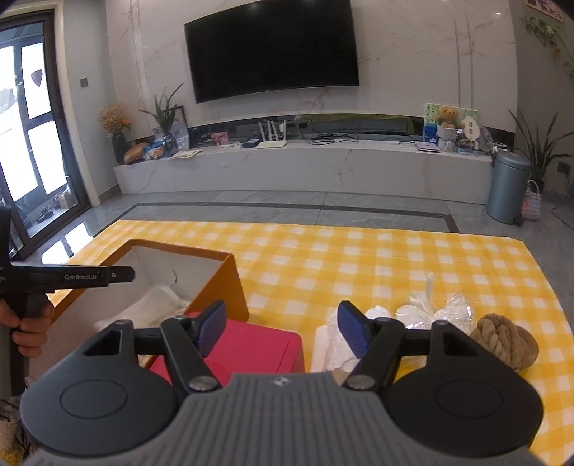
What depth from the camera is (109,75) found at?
72.37 inches

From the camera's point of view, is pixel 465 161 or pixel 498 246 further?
pixel 465 161

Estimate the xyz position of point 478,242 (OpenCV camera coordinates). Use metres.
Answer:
(0.400, 0.002, 0.445)

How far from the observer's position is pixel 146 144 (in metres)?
2.075

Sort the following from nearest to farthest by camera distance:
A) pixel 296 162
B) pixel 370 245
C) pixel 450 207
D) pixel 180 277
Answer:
pixel 180 277
pixel 370 245
pixel 450 207
pixel 296 162

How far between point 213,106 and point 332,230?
5.792ft

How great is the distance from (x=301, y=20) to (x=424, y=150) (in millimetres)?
1113

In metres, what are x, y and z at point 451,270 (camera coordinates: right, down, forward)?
(0.288, 0.049, 0.396)

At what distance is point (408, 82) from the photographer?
1.354 m

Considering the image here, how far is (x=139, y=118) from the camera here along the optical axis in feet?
6.719

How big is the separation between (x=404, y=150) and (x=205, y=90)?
1.433m

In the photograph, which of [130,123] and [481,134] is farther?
[130,123]

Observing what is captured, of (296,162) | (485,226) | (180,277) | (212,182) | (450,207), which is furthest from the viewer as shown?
(212,182)

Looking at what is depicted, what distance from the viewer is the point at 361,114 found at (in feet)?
5.250

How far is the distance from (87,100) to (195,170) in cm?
143.2

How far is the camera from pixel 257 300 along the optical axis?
15.97 inches

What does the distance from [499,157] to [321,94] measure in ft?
3.928

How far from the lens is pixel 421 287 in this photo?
14.86 inches

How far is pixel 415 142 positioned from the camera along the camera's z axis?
1513 mm

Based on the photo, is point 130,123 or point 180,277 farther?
point 130,123

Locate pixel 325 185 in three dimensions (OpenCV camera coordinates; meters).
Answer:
(0.269, -0.363, 1.690)

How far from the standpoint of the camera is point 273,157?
1698 mm

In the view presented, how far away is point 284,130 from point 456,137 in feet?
3.777
